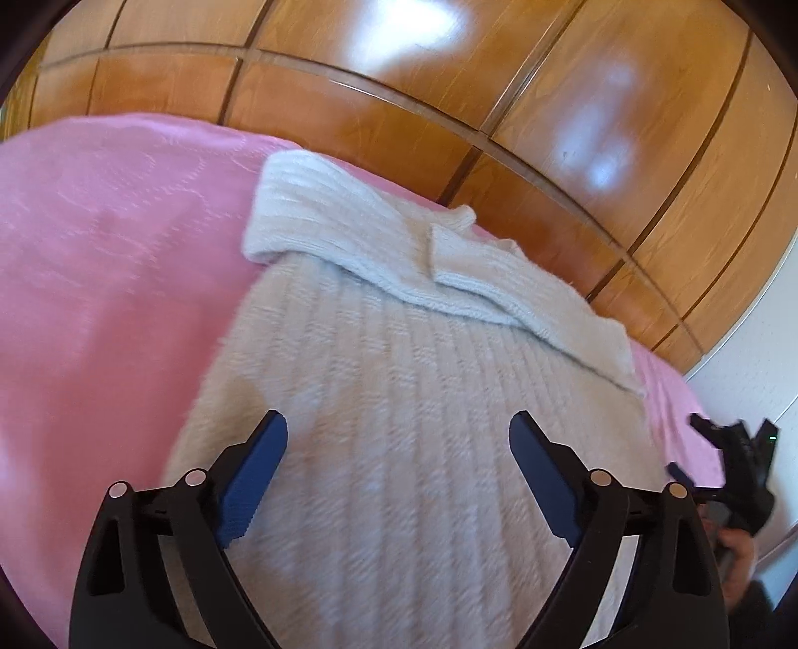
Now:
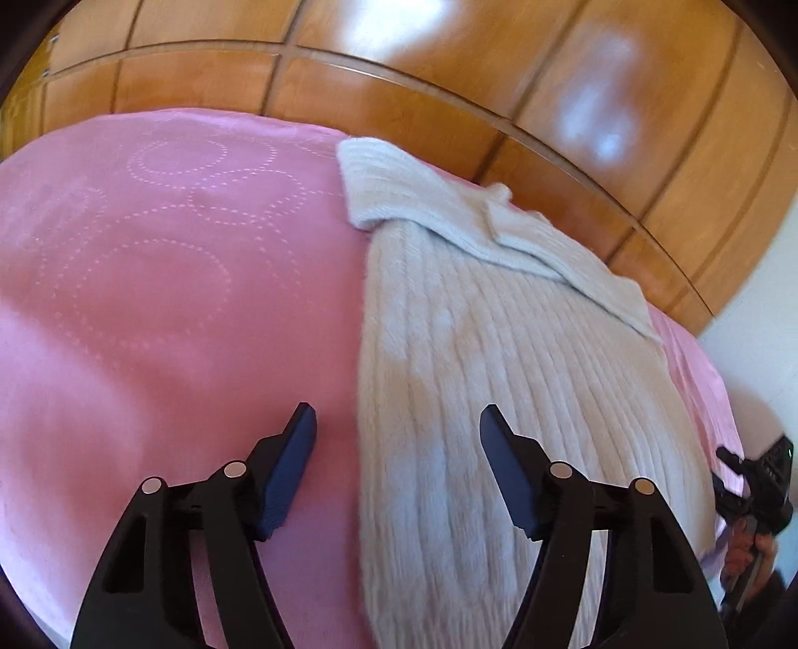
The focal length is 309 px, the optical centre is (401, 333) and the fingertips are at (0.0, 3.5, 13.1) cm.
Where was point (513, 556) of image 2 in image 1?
out of view
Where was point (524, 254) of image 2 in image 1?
[470, 295]
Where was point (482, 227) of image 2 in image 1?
[419, 260]
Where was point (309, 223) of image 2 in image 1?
[197, 255]
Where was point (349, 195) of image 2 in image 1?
[250, 220]
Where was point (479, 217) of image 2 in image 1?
[419, 247]
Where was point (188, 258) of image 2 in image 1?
[64, 296]
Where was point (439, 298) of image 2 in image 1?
[314, 362]
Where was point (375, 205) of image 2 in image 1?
[267, 234]
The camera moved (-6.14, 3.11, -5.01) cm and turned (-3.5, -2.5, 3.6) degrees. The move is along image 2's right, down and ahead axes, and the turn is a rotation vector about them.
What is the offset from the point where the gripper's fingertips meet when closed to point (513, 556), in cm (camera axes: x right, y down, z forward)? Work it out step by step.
Same point in image 1: out of view, so can't triangulate
Depth by eye: about 10.5 cm
Right of the camera: about 5.0 cm
Down from the camera: about 10.0 cm
Offset = (right, down, depth) - fingertips = (5.0, 10.0, 10.5) - (0.0, 3.5, 13.1) = (5.0, 6.5, -2.6) cm
Between the fingers? no
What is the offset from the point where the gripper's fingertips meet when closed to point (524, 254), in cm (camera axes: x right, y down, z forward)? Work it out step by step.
Same point in image 1: (470, 295)
Lens distortion: too large to triangulate
Depth by eye: about 29.5 cm
Right of the camera: about 12.8 cm
Down from the camera: about -8.1 cm
Offset = (right, down, depth) - fingertips = (12.8, -8.1, 29.5) - (0.0, 3.5, 13.1) = (12.8, -11.6, 16.4) cm
Between the fingers? no
